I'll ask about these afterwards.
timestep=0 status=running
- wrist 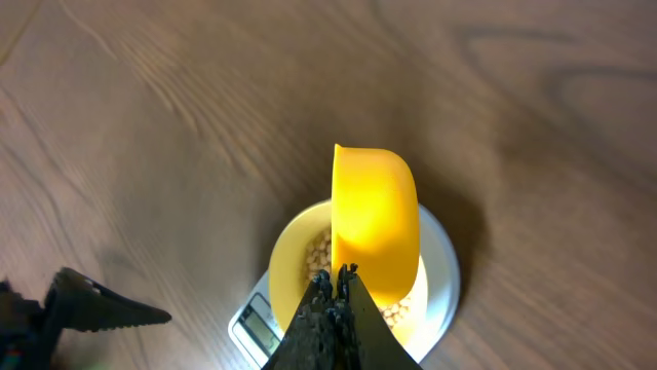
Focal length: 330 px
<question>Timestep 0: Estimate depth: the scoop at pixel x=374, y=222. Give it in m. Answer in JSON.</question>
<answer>{"result_m": 0.108}</answer>
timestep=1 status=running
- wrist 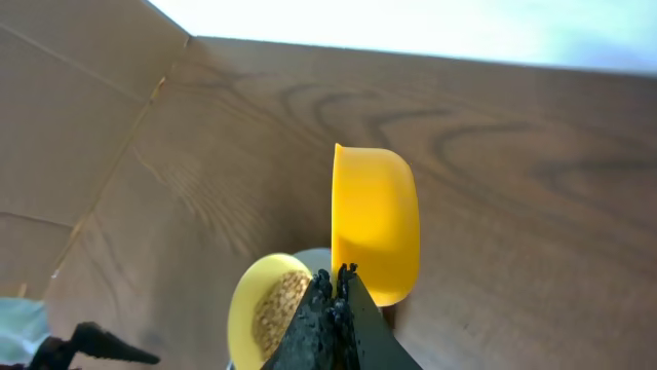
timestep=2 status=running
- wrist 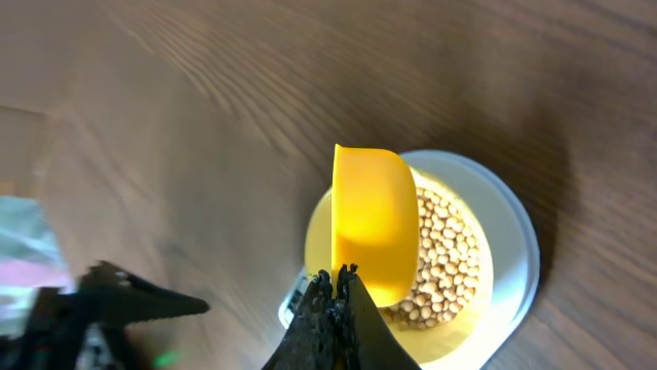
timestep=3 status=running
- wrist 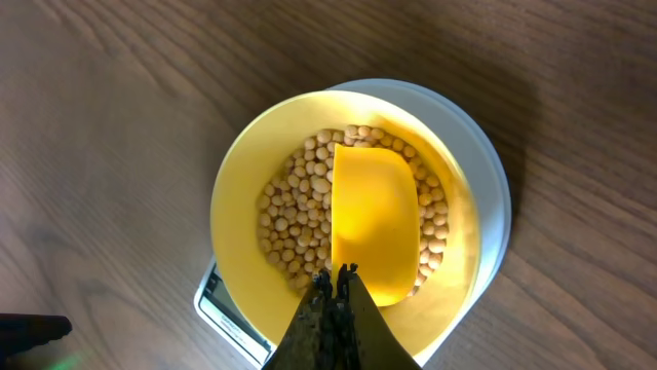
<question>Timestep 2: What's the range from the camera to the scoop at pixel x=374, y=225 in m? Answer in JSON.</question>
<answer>{"result_m": 0.109}</answer>
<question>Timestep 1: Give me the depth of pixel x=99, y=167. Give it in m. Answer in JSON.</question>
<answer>{"result_m": 0.872}</answer>
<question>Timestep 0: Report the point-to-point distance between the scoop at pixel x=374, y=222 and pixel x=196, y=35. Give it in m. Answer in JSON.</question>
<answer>{"result_m": 0.453}</answer>
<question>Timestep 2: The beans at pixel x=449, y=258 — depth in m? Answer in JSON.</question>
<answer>{"result_m": 0.213}</answer>
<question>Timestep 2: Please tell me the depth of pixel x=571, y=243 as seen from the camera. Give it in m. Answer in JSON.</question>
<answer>{"result_m": 0.219}</answer>
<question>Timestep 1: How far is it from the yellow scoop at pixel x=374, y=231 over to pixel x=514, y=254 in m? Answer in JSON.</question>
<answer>{"result_m": 0.239}</answer>
